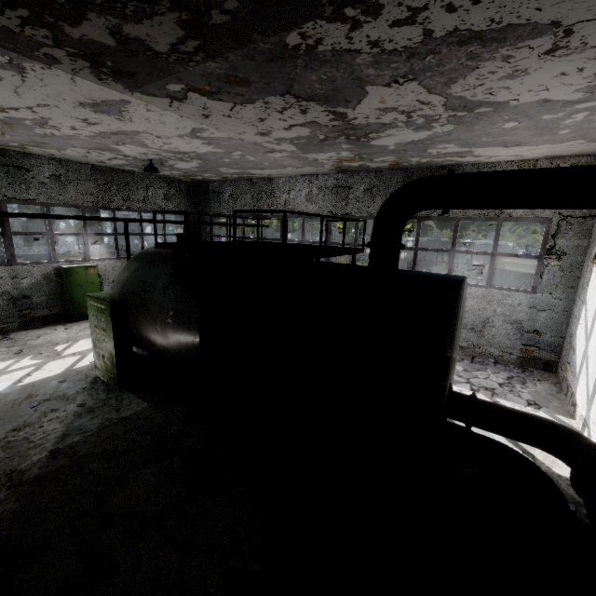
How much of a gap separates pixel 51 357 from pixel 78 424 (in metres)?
4.63

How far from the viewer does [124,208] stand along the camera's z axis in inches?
580

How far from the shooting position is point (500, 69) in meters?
4.51

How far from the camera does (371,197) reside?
41.0 feet

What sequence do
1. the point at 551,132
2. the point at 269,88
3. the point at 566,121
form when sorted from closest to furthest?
the point at 269,88, the point at 566,121, the point at 551,132

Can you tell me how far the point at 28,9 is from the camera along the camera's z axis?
3621 millimetres

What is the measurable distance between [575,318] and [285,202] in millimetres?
12056

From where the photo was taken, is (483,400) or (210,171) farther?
(210,171)

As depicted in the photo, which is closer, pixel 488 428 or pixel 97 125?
pixel 488 428

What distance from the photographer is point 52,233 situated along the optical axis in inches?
495

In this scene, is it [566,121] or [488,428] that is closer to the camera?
[488,428]

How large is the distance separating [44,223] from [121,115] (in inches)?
2029

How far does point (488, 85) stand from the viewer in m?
4.99

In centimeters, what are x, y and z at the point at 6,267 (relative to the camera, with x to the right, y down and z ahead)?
(-1125, -117, 1152)

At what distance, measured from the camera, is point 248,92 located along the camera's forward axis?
5621 millimetres

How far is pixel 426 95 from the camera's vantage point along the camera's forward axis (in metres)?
5.45

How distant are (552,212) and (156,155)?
45.2ft

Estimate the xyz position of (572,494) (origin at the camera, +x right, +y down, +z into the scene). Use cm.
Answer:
(492, 352, 535)

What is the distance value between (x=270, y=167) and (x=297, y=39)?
28.8 ft

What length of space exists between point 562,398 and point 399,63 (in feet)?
31.9

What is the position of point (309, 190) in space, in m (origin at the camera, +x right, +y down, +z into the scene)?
(0.55, -5.06, 14.02)

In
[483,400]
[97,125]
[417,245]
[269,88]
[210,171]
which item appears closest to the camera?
[269,88]

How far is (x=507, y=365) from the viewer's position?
416 inches
